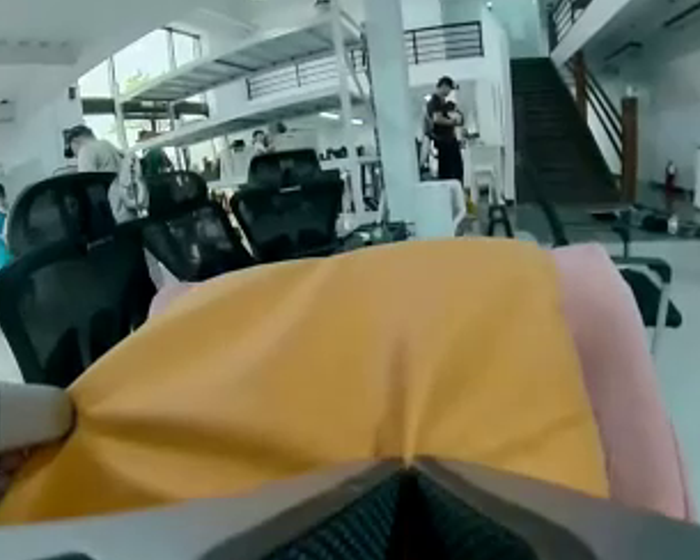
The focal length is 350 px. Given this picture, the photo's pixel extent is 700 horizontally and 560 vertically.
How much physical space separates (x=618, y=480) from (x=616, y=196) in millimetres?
4387

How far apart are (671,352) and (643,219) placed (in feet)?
5.04

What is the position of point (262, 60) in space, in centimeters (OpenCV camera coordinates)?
(-65.3, -152.2, 221.2)

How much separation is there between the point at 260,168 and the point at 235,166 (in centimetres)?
106.4

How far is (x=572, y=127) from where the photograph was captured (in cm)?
418.2

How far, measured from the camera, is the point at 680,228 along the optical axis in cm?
201.6

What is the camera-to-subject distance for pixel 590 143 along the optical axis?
3.92 m

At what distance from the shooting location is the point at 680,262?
185.6cm

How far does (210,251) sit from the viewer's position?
1423mm

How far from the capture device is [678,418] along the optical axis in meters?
0.92

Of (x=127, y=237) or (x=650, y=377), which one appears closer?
(x=650, y=377)

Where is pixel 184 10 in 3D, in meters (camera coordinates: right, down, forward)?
(-1.523, -2.311, 2.513)

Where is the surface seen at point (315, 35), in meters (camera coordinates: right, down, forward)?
(-0.258, -1.491, 1.891)

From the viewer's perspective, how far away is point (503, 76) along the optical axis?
3287 millimetres

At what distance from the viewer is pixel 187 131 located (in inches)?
87.88

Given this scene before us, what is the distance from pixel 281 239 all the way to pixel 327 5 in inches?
53.87

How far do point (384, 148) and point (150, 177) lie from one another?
4.871 ft

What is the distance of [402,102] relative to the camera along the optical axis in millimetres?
2125

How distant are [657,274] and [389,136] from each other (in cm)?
183.7
